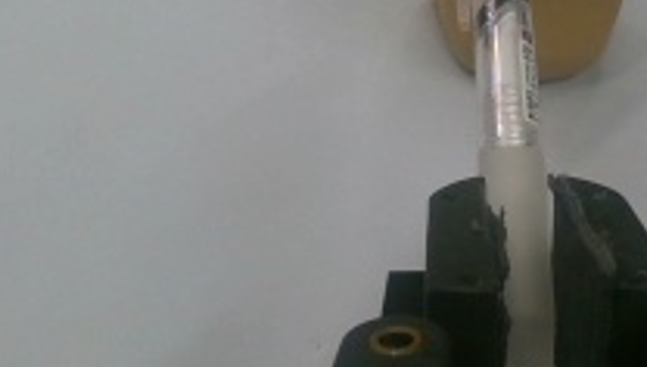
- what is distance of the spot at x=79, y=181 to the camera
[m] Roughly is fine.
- 0.24 m
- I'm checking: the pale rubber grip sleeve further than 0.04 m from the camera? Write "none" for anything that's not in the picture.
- Yes
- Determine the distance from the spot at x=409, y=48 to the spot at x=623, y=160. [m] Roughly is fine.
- 0.10 m
